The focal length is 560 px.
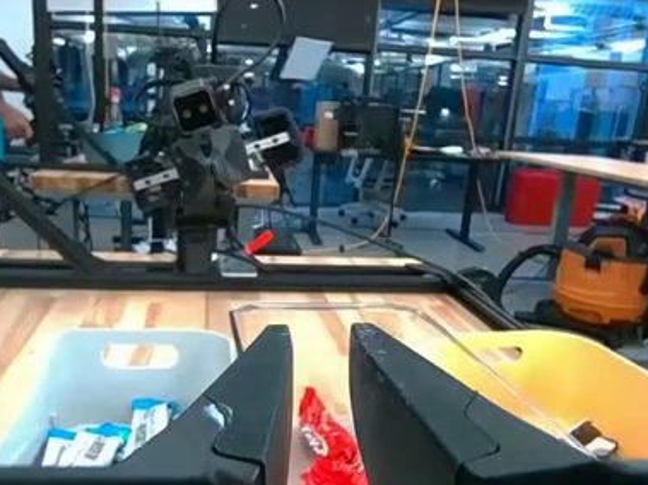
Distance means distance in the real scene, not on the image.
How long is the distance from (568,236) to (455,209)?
1463mm

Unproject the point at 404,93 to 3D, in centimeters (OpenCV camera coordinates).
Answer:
(65.2, -123.5, 472.0)

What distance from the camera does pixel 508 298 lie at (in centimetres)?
338.6

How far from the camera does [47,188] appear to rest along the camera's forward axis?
1.664 m

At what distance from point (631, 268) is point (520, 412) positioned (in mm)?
2772

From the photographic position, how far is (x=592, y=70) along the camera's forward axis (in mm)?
5168

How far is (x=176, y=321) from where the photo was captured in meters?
0.636

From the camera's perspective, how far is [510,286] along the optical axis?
3594mm

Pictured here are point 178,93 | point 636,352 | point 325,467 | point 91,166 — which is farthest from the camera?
point 636,352

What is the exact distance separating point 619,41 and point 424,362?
5959 millimetres

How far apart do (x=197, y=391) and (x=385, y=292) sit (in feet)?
1.397

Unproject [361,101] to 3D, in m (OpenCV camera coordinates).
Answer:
(0.267, -1.042, 4.200)

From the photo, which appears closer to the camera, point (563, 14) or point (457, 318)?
point (457, 318)

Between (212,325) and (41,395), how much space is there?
0.898 ft

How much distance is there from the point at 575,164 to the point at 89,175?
101.43 inches

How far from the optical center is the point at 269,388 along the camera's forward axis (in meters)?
0.076

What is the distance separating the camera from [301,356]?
0.579m

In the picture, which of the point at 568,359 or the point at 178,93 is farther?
the point at 178,93

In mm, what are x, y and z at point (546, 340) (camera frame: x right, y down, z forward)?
(185, 83, 479)

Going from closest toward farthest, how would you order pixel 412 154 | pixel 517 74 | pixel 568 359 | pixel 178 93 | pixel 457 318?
pixel 568 359 < pixel 178 93 < pixel 457 318 < pixel 412 154 < pixel 517 74

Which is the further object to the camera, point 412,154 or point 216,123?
point 412,154

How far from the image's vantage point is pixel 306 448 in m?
0.415

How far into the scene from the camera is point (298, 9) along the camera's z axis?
435.8 centimetres
